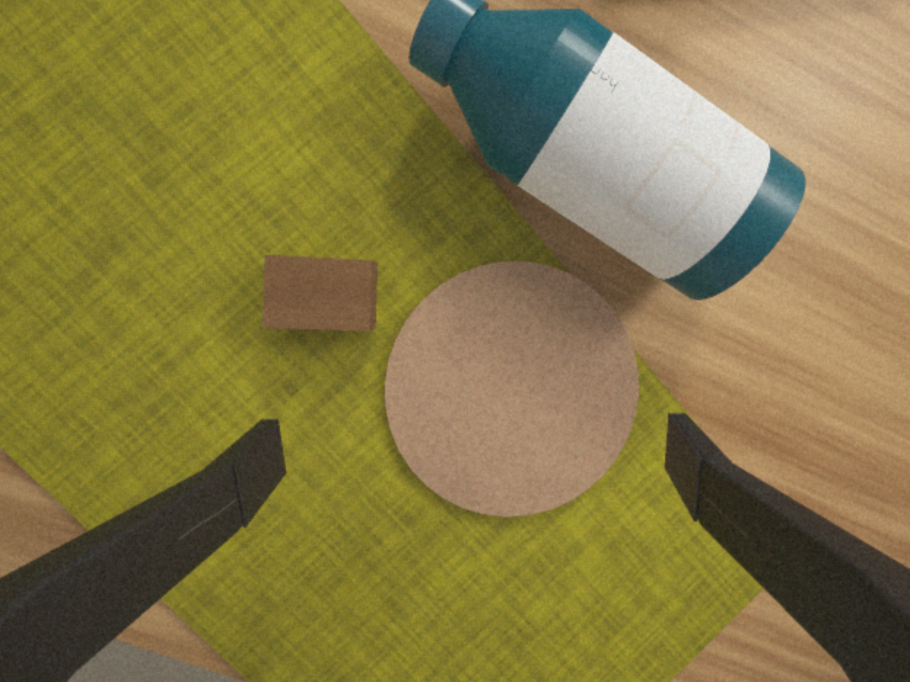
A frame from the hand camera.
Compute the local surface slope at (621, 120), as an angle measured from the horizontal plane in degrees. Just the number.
8
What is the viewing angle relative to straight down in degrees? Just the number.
5
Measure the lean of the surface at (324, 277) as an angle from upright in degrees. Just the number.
90
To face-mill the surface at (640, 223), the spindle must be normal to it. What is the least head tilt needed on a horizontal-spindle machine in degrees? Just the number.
37
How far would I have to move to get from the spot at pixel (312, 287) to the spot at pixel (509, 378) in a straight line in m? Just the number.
0.082
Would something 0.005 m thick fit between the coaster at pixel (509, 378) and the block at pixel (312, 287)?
Yes
